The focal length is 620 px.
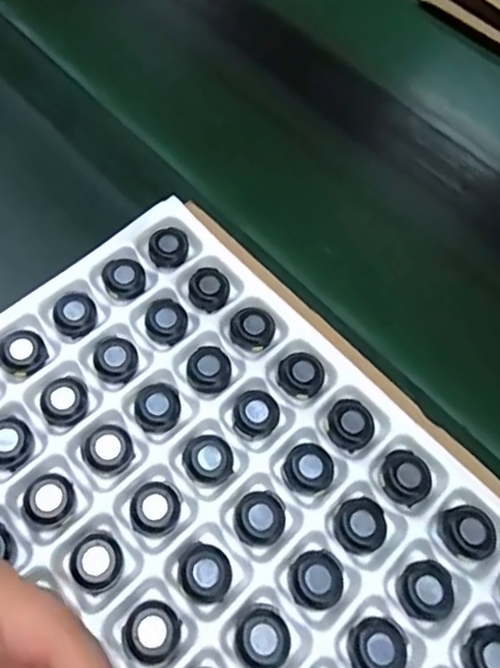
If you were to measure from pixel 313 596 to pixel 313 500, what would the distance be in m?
0.053

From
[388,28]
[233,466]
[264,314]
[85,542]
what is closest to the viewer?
[85,542]

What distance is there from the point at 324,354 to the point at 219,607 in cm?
16.8

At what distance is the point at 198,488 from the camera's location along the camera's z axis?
382mm

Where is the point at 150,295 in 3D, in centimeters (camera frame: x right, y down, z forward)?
(-7.1, -2.8, 42.5)

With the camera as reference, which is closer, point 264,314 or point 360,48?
point 264,314

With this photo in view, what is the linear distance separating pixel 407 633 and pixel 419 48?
24.85 inches

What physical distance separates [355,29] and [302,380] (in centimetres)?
54.8

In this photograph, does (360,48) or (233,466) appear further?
(360,48)

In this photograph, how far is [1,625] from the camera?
212 millimetres

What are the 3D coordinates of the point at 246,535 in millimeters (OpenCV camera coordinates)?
(-4, 114, 374)

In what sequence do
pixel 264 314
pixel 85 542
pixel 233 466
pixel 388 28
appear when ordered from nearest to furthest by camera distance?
pixel 85 542 < pixel 233 466 < pixel 264 314 < pixel 388 28

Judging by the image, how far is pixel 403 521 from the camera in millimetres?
385

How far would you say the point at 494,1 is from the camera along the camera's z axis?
0.677 meters

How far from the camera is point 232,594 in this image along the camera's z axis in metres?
0.358

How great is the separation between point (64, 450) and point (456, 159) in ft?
1.421

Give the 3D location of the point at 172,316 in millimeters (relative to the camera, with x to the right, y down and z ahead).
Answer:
(-54, -13, 418)

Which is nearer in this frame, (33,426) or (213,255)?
(33,426)

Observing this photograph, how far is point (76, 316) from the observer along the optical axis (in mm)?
406

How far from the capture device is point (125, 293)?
0.426 metres

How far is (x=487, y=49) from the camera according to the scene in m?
0.691

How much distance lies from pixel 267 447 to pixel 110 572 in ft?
0.378

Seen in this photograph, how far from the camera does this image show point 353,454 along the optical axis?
0.405 metres
